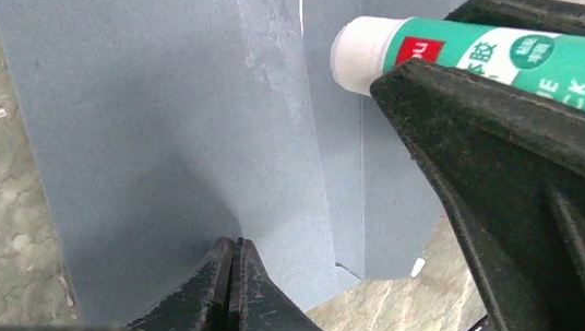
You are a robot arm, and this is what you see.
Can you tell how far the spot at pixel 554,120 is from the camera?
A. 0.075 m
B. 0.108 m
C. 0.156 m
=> A
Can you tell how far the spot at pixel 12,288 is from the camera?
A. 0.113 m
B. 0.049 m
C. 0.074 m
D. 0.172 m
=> A
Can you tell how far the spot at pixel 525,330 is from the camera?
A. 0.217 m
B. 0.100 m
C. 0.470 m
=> B
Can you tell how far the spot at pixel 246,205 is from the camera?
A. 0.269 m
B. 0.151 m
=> B
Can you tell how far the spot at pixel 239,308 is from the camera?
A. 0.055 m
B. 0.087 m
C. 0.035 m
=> B
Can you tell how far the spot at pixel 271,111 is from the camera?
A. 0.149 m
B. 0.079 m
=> A
